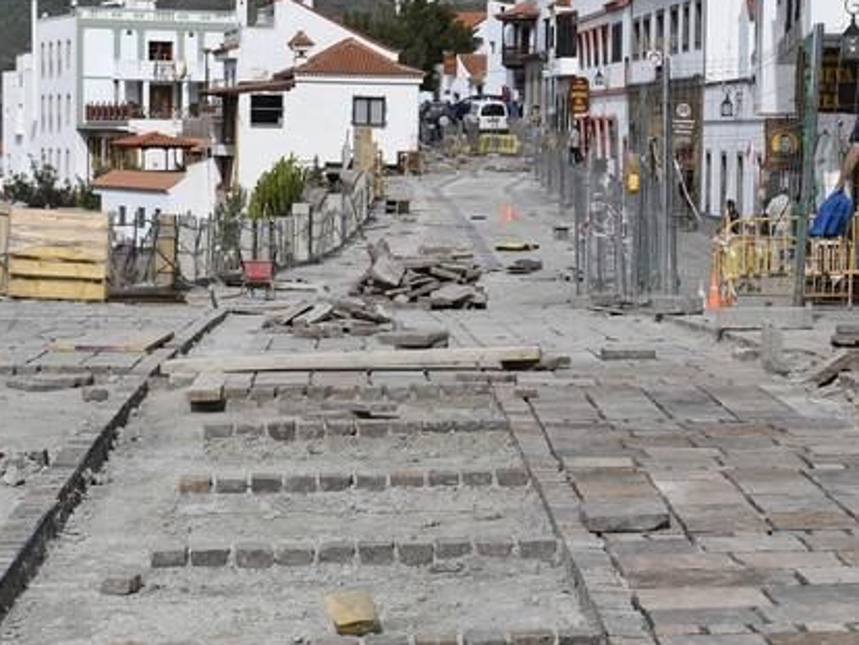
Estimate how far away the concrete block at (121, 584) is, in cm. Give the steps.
Edge pixels: (98, 587), (144, 583)
True span ≈ 17.0 cm
Apparent span = √((144 − 98)² + (587 − 583)²) = 46 px
Focal length ≈ 2140 px
Depth = focal length × true span / apparent span = 2140 × 17.0 / 46 = 790.9 cm
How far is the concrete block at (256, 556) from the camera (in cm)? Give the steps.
Edge pixels: (234, 557), (274, 557)
True span ≈ 15.9 cm
Apparent span = 274 − 234 = 40 px
Depth = focal length × true span / apparent span = 2140 × 15.9 / 40 = 850.6 cm
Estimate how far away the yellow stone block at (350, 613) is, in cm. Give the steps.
Edge pixels: (327, 613), (378, 613)
True span ≈ 17.4 cm
Apparent span = 378 − 327 = 51 px
Depth = focal length × true span / apparent span = 2140 × 17.4 / 51 = 730.1 cm
